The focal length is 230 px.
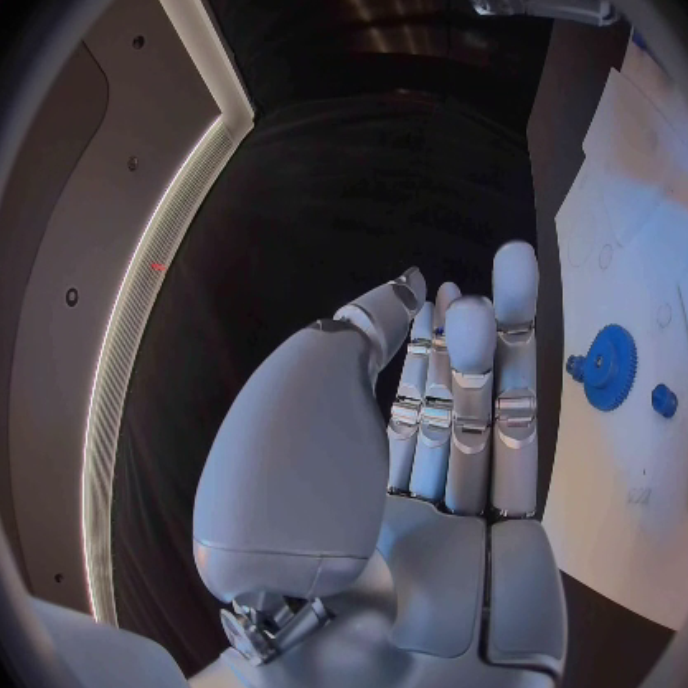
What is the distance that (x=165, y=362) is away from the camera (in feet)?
3.150

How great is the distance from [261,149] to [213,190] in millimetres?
411

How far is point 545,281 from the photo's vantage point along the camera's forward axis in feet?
0.883

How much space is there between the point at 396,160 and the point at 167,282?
4.604ft

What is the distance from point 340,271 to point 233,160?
1.304 meters

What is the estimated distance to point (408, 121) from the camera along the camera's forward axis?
2.457 ft

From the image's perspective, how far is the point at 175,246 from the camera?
1302mm

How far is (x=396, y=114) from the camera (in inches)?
30.90

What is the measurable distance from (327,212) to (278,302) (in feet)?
1.003

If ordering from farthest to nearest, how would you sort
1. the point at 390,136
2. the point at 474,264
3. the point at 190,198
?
the point at 190,198
the point at 390,136
the point at 474,264

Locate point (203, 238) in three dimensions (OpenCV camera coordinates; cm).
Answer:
(-79.4, -48.2, 109.7)

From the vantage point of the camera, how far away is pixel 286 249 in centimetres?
77.5

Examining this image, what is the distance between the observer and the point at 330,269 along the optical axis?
2.217ft

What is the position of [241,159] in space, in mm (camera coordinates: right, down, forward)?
(-683, -969, 1227)

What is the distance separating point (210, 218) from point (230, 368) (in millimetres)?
862

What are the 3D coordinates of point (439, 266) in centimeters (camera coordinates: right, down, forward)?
(25.1, -16.9, 55.2)

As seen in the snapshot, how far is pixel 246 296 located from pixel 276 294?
0.490 ft

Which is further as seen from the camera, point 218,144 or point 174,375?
point 218,144

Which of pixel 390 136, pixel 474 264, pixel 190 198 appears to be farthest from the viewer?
pixel 190 198

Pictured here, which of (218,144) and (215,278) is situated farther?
(218,144)

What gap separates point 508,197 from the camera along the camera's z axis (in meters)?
0.520

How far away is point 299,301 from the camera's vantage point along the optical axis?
0.691 meters
